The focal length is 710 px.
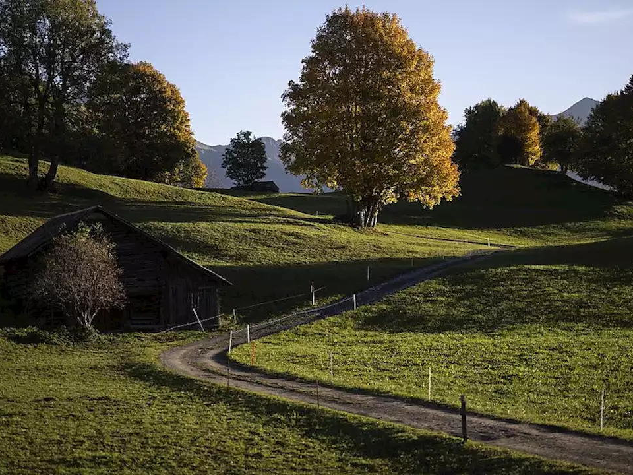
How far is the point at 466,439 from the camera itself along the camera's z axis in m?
19.4

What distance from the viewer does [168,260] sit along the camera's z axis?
43469 mm

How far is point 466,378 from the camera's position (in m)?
28.5

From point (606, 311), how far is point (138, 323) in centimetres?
2793

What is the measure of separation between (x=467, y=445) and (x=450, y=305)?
87.8ft

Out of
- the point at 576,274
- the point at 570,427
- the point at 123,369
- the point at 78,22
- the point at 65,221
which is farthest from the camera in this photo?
the point at 78,22

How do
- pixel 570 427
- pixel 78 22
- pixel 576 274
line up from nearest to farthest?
pixel 570 427 < pixel 576 274 < pixel 78 22

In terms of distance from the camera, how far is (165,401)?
81.8ft

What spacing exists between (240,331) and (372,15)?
3508cm

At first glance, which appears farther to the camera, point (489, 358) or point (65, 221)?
point (65, 221)

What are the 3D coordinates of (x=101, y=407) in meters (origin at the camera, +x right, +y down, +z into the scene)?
(-7.21, 5.71, 23.66)

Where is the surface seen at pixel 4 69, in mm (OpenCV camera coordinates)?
(-27046, -14571, 60846)

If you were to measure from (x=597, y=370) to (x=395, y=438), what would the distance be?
12.9 m

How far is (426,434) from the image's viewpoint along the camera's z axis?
2019 centimetres

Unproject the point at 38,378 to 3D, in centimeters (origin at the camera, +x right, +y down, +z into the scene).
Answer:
(-1122, 568, 2834)

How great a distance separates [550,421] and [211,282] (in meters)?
26.1

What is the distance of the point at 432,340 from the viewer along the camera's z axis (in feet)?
123

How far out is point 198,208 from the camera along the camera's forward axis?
7083cm

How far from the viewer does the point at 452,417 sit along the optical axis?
2234 cm

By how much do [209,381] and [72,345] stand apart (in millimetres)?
12553

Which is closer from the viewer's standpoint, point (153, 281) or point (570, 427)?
point (570, 427)

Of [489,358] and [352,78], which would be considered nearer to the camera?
[489,358]

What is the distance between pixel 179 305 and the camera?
1704 inches
